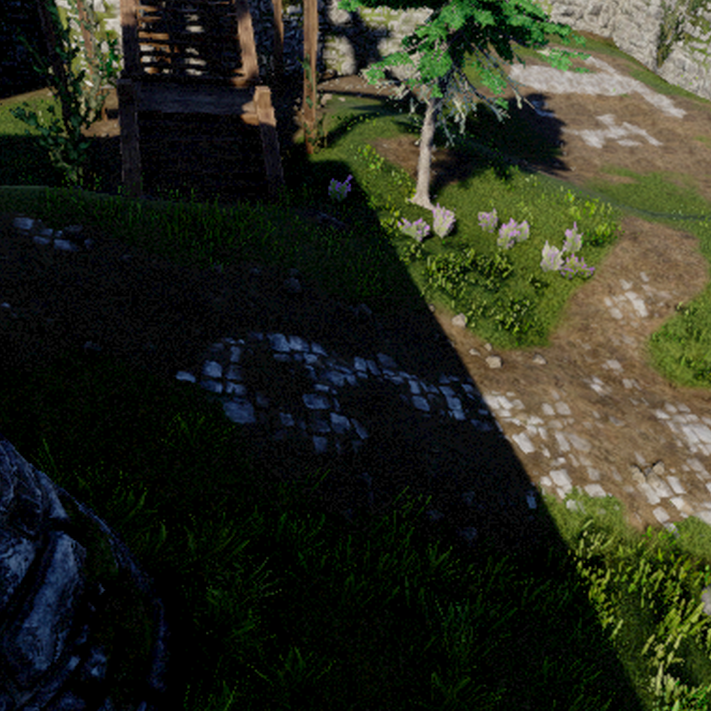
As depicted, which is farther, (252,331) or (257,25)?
(257,25)

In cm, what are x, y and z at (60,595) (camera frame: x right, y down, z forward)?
(-188, 158, 394)

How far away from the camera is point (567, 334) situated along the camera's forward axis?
41.5 feet

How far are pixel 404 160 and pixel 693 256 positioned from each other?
28.5 ft

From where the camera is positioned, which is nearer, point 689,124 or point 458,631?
point 458,631

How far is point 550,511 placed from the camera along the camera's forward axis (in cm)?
866

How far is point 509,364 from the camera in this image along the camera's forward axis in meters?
11.3

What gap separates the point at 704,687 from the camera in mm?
5950

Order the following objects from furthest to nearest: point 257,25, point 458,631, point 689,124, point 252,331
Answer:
1. point 689,124
2. point 257,25
3. point 252,331
4. point 458,631

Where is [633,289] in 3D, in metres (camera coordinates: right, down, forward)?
(6.53, -1.48, 13.66)

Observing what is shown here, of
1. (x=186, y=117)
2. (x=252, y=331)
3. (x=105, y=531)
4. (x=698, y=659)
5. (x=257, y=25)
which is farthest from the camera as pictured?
(x=257, y=25)

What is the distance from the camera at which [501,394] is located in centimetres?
1047

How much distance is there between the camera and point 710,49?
30.4 meters

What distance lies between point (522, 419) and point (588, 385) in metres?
2.07

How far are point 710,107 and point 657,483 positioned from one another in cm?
2491

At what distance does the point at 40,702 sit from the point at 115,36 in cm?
2460

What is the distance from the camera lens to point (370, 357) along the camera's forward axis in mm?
10003

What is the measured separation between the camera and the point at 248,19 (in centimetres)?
1824

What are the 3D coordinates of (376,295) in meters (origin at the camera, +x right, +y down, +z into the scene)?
(0.45, -1.06, 11.46)

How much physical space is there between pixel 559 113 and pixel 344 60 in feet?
31.1

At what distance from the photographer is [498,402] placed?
10.3 meters

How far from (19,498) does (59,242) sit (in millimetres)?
6303

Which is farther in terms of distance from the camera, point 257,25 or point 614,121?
point 614,121
